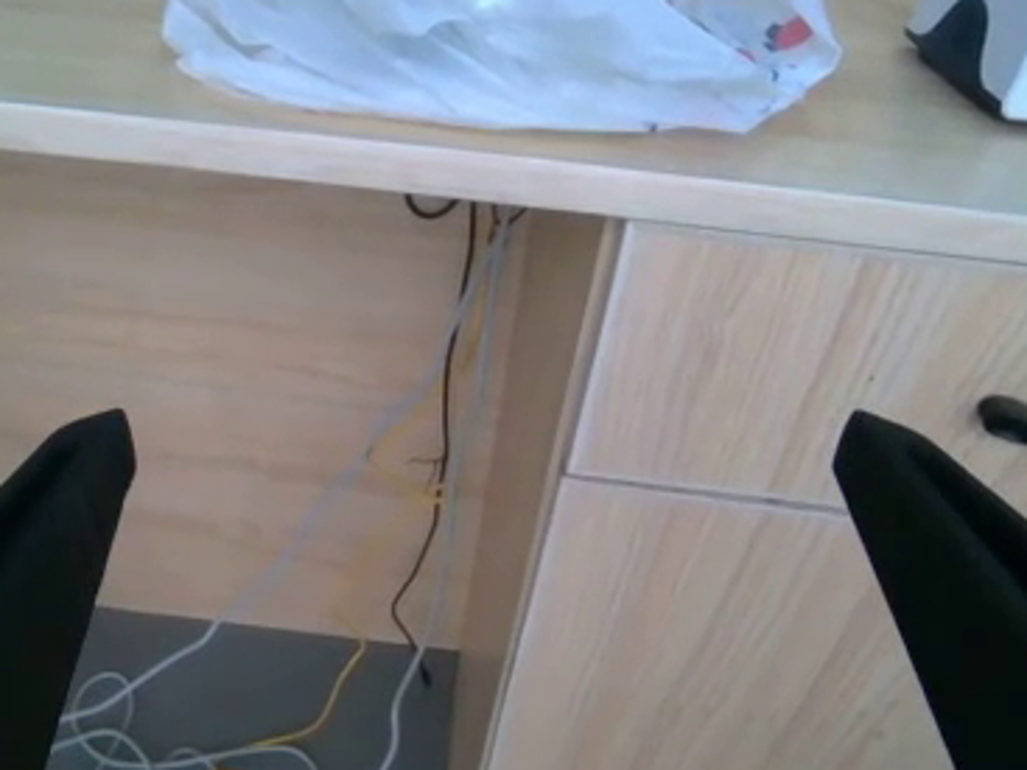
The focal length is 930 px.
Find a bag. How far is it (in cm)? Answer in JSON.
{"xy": [477, 40], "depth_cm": 29.6}
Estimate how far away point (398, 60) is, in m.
0.31
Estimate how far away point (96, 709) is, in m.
1.20
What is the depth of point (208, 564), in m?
1.22
